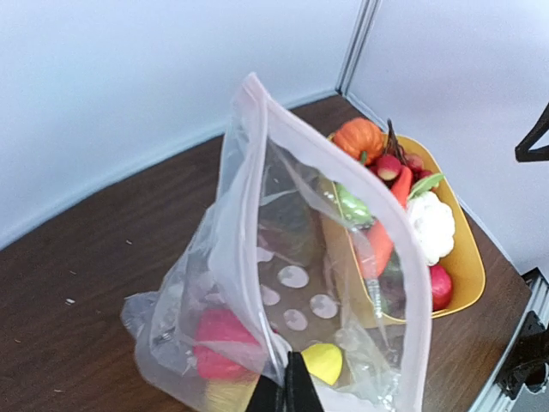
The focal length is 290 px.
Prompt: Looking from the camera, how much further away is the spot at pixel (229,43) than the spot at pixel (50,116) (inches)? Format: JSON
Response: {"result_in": 4.9}

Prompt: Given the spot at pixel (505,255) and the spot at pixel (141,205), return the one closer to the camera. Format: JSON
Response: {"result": "spot at pixel (141,205)"}

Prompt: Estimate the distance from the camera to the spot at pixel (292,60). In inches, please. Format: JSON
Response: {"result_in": 22.7}

